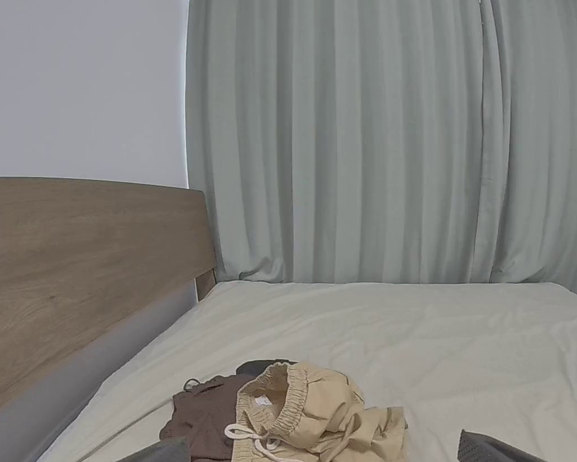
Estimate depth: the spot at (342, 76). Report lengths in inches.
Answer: 53.1 inches
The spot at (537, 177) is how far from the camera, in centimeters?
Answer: 125.4 centimeters
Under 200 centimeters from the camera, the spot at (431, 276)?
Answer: yes
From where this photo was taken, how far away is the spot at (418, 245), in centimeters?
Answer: 139.9 centimeters
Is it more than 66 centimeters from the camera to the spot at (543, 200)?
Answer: yes
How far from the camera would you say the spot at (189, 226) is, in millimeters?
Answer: 1256 millimeters
